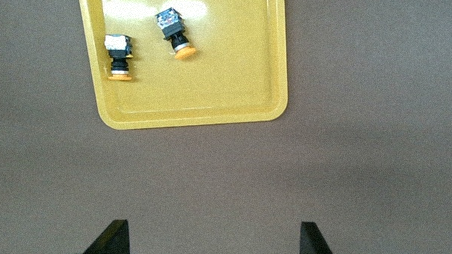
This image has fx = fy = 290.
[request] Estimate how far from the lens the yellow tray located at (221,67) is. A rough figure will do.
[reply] 522 millimeters
